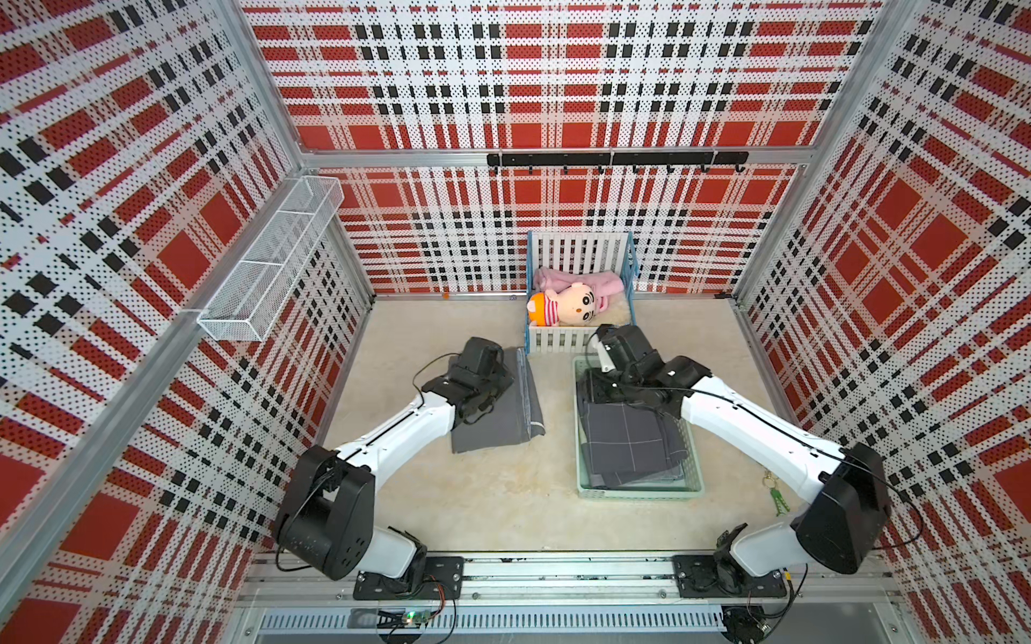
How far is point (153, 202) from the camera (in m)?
0.581
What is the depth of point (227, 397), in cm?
71.5
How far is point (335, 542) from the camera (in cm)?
42.3
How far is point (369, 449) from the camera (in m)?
0.481
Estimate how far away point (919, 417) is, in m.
0.693
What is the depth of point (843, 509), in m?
0.403
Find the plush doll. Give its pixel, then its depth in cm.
(577, 304), 102.6 cm
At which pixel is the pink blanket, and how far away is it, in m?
(545, 279), 1.079 m
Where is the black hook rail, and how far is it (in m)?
(600, 160), 0.893 m
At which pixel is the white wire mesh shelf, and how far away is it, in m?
(246, 305), 0.699 m
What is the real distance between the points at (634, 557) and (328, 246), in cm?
106.3
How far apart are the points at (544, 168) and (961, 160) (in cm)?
75.1
